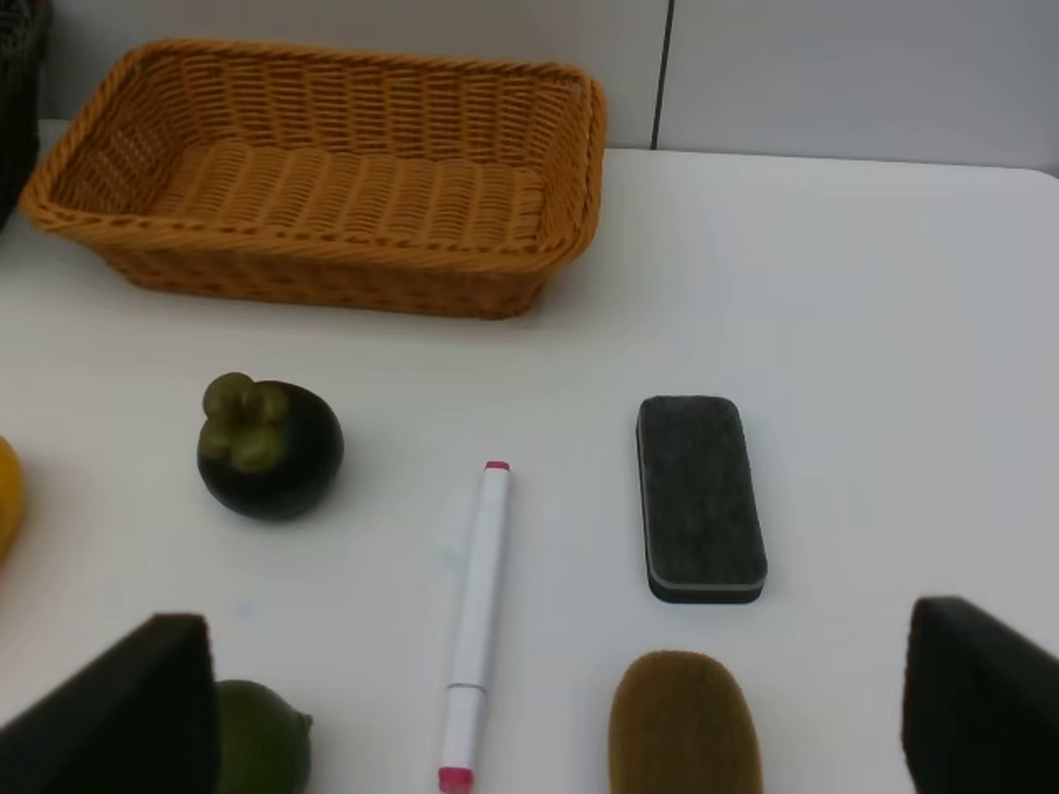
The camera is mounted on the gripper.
Judging by the image, how wide do you think the dark green flat block is?
5.0 cm
Work out which of the brown oval kiwi and the dark green flat block is closer to the camera.
The brown oval kiwi is nearer the lens.
Measure longest side of the shallow orange-tan wicker basket.
I make the shallow orange-tan wicker basket about 29.8 cm.
